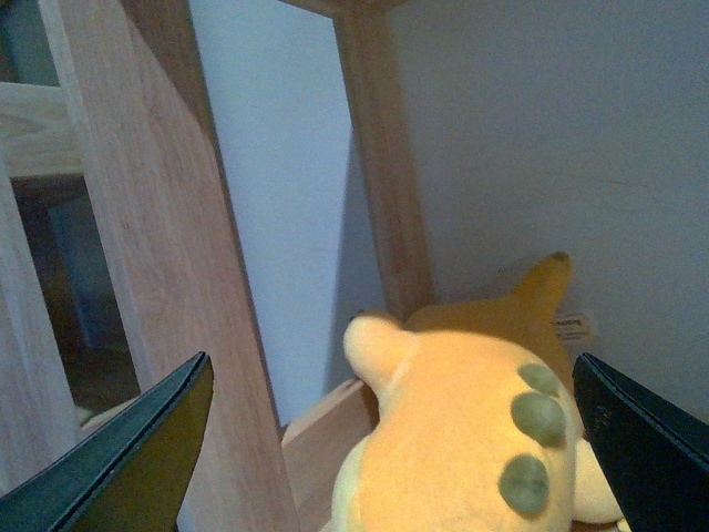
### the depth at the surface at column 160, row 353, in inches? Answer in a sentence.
Looking through the camera, the surface at column 160, row 353 is about 8.6 in away.

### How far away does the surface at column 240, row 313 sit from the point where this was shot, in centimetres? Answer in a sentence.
In camera coordinates, the surface at column 240, row 313 has a depth of 25.1 cm.

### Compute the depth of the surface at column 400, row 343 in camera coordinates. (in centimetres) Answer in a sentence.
The z-distance from the camera to the surface at column 400, row 343 is 26.3 cm.

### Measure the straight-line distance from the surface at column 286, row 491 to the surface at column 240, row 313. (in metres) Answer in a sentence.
The actual distance between the surface at column 286, row 491 and the surface at column 240, row 313 is close to 0.116 m.

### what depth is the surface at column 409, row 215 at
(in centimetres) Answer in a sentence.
Measured from the camera, the surface at column 409, row 215 is 41.8 cm away.

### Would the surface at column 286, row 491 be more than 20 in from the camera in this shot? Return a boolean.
False

